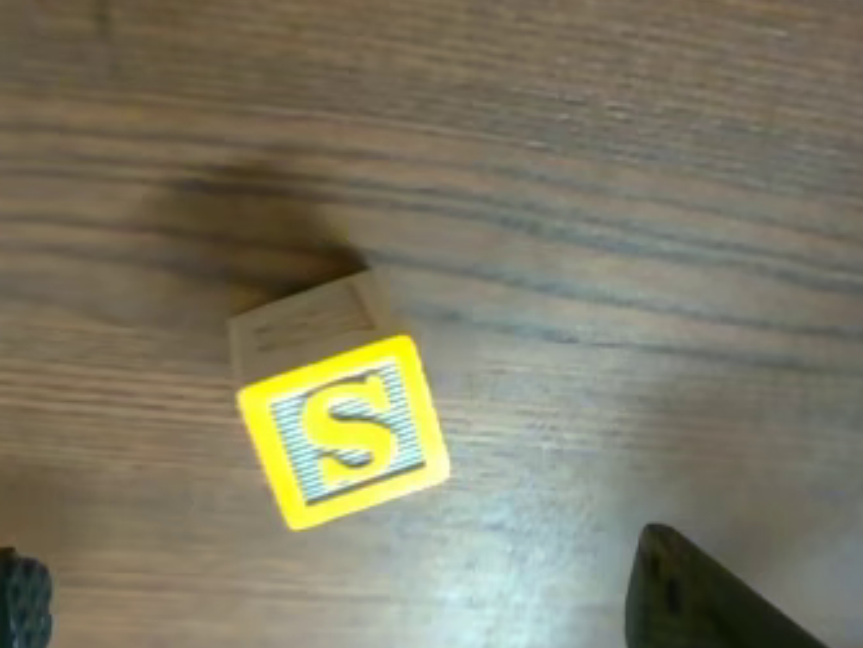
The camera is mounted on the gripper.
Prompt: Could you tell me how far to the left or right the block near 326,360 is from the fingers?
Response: Right: 0.4 centimetres

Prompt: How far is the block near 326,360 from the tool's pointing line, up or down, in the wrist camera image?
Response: Up: 0.3 centimetres

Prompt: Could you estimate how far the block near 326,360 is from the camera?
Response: 13.7 centimetres

